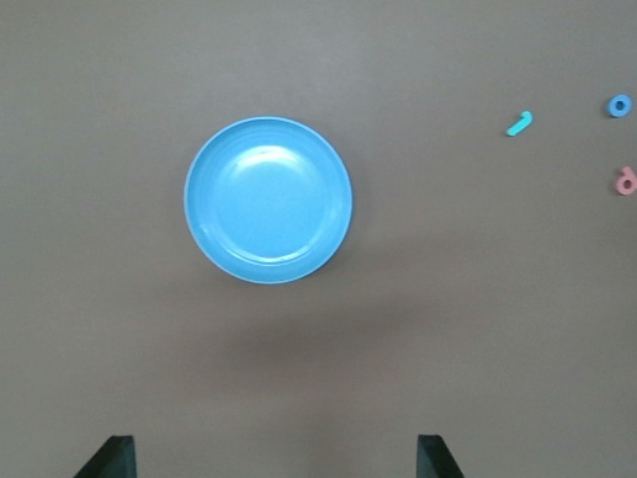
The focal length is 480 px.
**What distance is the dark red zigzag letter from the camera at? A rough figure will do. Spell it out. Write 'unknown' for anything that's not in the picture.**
unknown

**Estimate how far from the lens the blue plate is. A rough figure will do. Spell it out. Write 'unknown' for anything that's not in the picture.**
Fifty-eight centimetres

